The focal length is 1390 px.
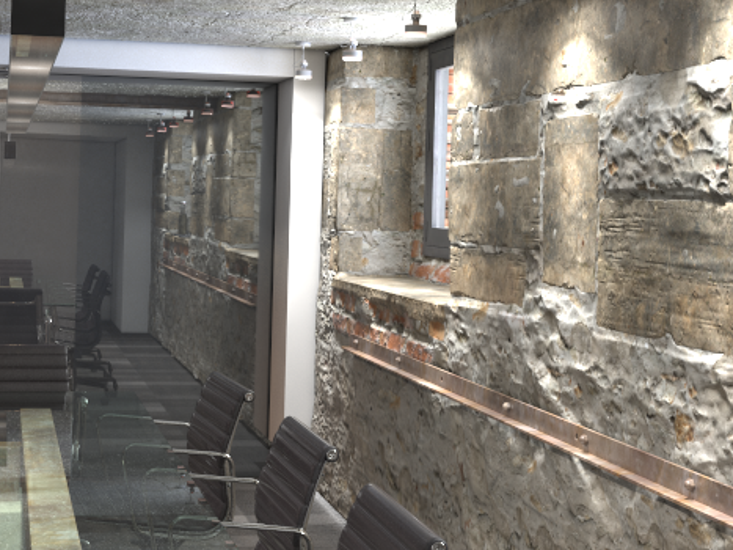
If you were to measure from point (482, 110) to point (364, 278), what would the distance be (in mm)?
1897

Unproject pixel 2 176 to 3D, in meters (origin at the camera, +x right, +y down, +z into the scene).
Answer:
(-1.80, -0.48, 6.76)

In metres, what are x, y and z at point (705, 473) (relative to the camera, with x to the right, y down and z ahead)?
(0.73, 0.43, 3.12)

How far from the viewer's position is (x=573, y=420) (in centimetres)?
385

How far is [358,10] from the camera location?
5.29 metres

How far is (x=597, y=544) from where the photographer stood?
12.2 ft

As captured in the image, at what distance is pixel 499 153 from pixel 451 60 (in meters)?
1.71

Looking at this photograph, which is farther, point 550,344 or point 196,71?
point 196,71

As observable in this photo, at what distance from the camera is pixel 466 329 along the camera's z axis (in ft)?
15.3

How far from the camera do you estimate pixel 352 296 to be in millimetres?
6097

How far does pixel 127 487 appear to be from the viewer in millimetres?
3379

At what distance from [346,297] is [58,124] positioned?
69.5 inches

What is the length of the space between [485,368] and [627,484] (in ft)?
3.35

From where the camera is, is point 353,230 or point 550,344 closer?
point 550,344

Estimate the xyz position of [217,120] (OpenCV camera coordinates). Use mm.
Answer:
(-755, -783, 6990)

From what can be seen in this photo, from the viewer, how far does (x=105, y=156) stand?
686 centimetres

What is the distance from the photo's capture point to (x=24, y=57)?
211cm

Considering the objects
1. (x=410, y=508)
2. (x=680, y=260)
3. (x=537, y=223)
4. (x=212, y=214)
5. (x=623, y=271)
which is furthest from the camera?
(x=212, y=214)

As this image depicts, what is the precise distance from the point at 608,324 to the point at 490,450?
2.96 ft

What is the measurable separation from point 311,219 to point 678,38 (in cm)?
364

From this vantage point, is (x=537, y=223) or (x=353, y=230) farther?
(x=353, y=230)

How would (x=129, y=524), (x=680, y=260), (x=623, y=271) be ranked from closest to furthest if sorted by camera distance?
(x=129, y=524)
(x=680, y=260)
(x=623, y=271)

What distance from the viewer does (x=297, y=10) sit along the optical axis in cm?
531
